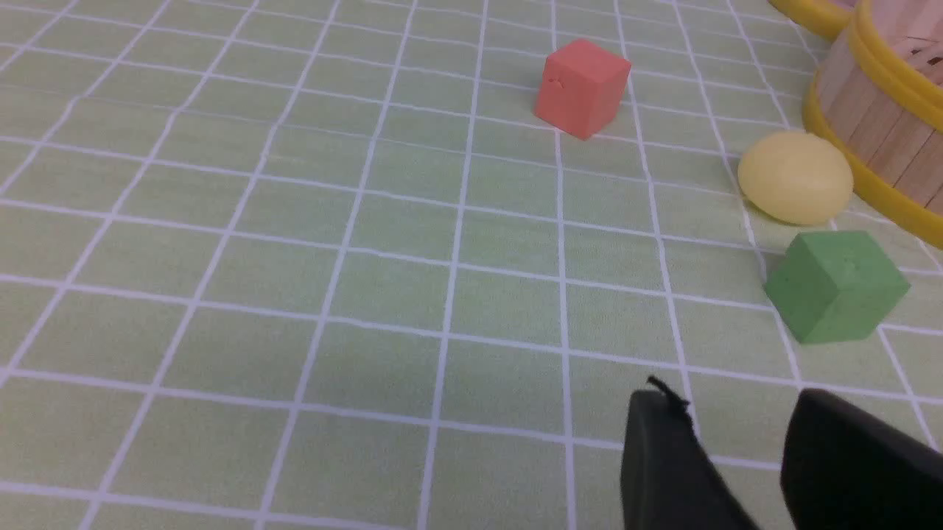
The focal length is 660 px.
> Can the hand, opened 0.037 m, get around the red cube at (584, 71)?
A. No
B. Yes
A
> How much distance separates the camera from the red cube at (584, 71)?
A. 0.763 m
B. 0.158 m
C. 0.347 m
C
